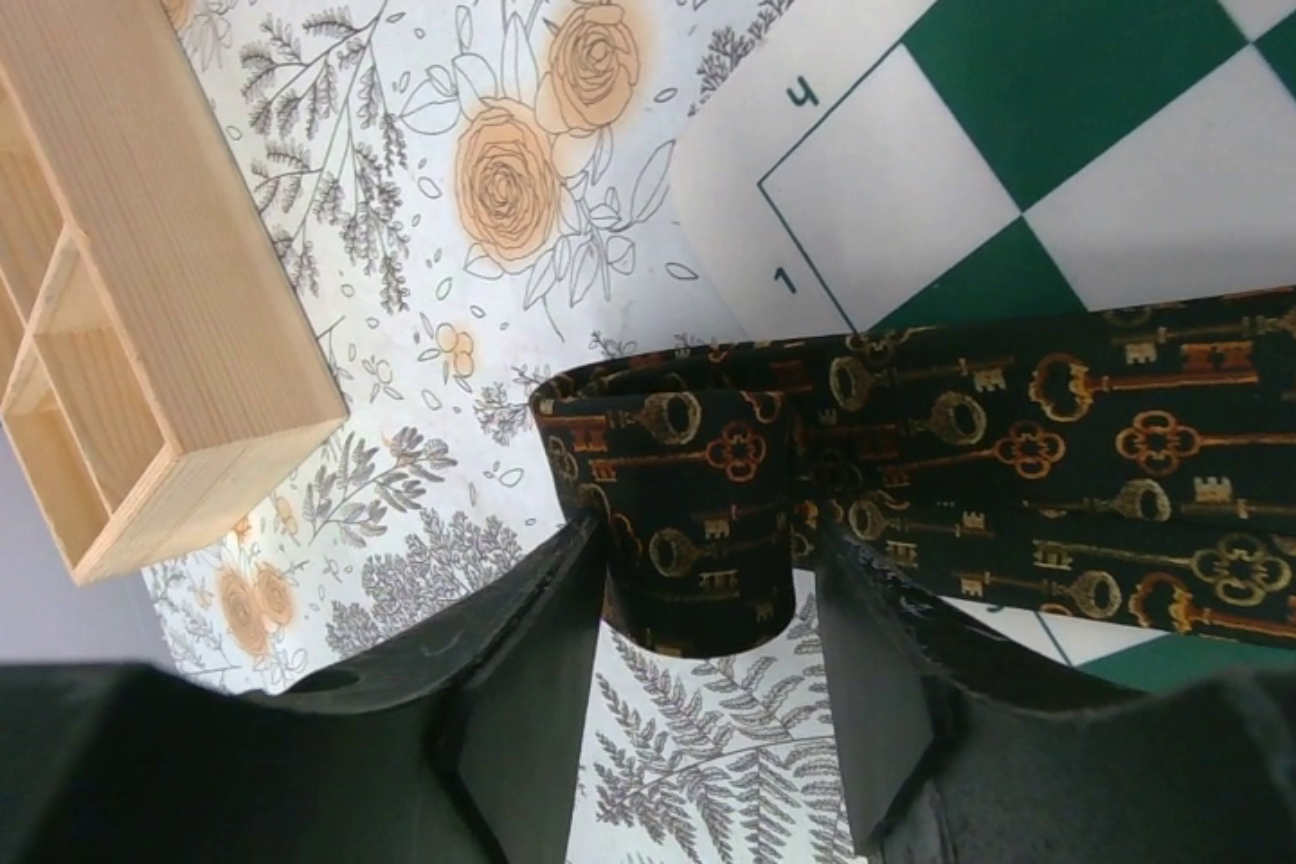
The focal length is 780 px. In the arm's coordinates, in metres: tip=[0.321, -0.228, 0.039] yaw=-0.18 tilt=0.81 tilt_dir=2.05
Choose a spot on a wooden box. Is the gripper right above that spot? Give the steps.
Wooden box: pixel (141, 342)
Going straight down, the gripper lands at: (708, 537)
Gap right in the image: about -0.188 m
Gap up in the image: about 0.025 m
Image right, in the arm's axes = (cos(yaw), sin(yaw)) = (cos(-0.18), sin(-0.18)) = (0.984, -0.179)
Image up, in the arm's axes = (-sin(yaw), cos(yaw)) = (0.179, 0.984)
Move = gap right * image right + gap up * image up = -0.188 * (0.984, -0.179) + 0.025 * (0.179, 0.984) = (-0.181, 0.058) m
Target = tip + move = (0.321, -0.228) + (-0.181, 0.058) = (0.140, -0.170) m
Distance to move = sqrt((-0.181)^2 + 0.058^2) = 0.190 m
Lined up (within 0.02 m)? 0.190 >= 0.02, so no
